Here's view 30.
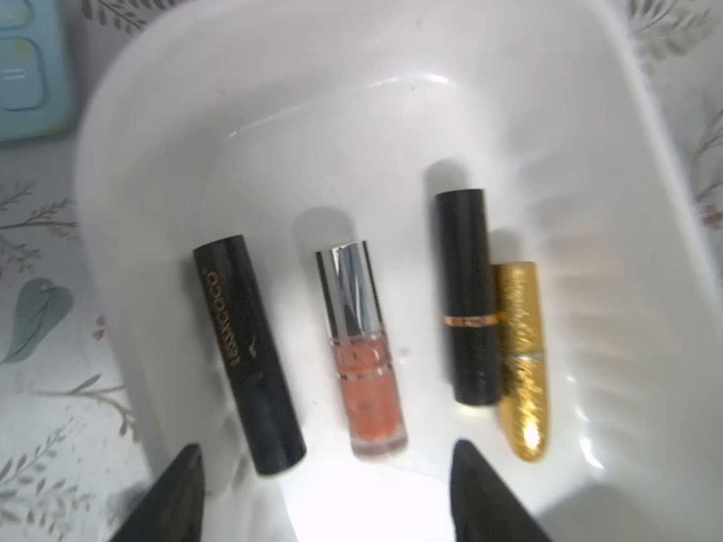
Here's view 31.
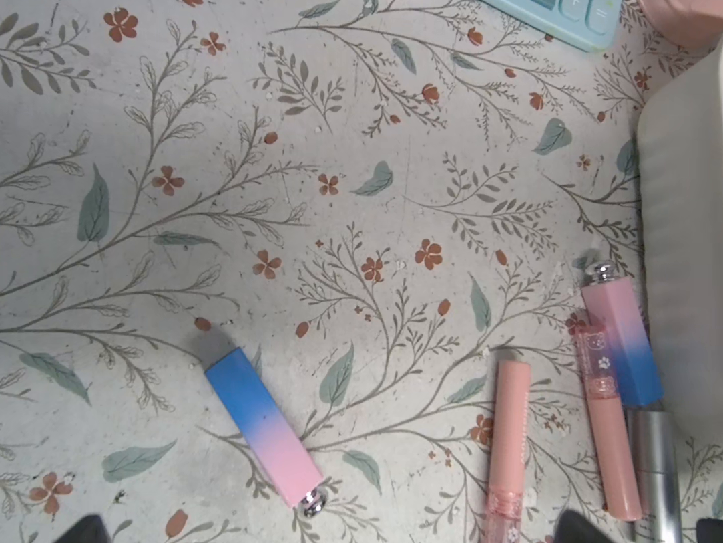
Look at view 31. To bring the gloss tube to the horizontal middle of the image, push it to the left.
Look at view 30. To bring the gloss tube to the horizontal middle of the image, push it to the right.
